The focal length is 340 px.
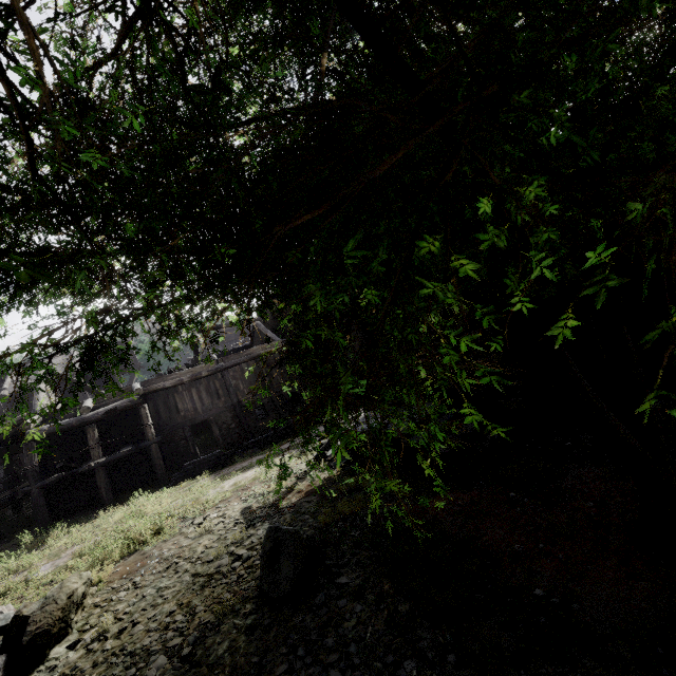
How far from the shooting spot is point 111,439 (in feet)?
59.3

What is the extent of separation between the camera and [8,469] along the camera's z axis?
1920 centimetres

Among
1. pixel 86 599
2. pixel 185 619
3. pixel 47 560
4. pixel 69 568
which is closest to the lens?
pixel 185 619

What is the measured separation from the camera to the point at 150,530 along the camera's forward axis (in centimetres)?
1066

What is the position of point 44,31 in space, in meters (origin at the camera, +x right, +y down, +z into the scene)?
(-0.91, -0.95, 1.04)

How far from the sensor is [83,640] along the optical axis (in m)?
5.95

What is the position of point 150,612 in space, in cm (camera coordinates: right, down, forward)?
(-347, 507, 625)

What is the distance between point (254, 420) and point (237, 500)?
10.8m

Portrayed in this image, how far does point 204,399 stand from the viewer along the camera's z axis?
67.9 ft

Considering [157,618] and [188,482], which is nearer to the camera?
[157,618]

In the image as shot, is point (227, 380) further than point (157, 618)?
Yes

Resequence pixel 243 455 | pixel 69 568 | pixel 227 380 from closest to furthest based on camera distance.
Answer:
pixel 69 568 → pixel 243 455 → pixel 227 380

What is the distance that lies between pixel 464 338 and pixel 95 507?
21350 millimetres

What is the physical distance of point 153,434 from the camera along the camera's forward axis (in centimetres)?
1714

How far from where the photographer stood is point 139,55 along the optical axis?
49.8 inches

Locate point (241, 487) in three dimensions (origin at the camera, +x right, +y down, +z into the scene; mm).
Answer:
(-3538, 5472, 12375)

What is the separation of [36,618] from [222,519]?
4.36 meters

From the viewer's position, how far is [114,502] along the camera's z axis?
634 inches

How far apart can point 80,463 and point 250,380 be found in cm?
962

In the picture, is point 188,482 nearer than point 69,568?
No

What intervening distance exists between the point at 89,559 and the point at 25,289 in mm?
10652

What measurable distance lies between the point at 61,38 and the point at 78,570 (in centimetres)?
1153

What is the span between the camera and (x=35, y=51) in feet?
3.01
